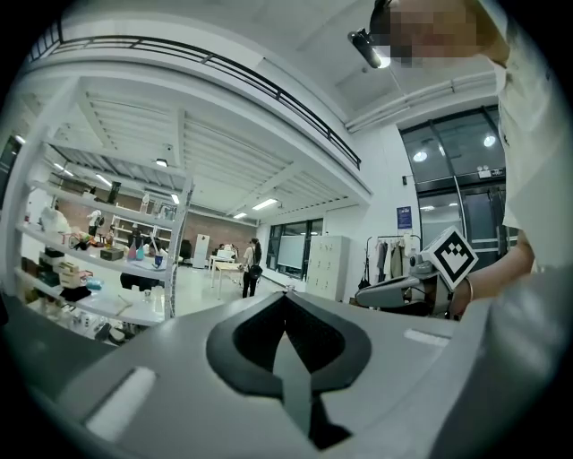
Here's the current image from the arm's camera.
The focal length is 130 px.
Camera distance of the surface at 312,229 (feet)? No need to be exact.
16
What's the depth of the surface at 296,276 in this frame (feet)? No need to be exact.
16
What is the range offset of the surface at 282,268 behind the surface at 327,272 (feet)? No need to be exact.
8
